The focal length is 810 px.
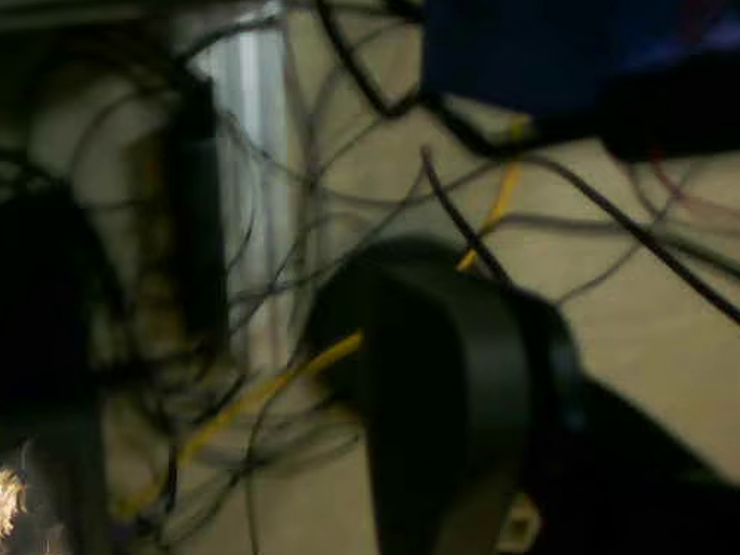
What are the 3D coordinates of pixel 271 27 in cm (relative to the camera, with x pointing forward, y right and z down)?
(48.1, -5.9, -14.3)

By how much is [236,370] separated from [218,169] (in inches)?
4.80

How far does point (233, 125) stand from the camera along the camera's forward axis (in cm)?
47.8

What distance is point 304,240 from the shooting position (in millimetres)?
501

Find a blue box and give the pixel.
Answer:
(554,30)

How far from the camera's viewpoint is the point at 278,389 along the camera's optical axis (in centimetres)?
49.4

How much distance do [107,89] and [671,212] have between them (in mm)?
388

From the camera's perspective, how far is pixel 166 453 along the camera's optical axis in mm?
485

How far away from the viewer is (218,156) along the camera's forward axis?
1.559ft

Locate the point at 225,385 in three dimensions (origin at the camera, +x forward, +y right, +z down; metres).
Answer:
(0.490, -0.089, 0.067)

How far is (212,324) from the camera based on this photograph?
486mm

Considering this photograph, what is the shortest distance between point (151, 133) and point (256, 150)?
2.47 inches

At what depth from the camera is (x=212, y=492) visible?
49.2 centimetres

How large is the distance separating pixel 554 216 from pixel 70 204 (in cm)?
32.1

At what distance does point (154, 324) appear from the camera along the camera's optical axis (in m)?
0.49
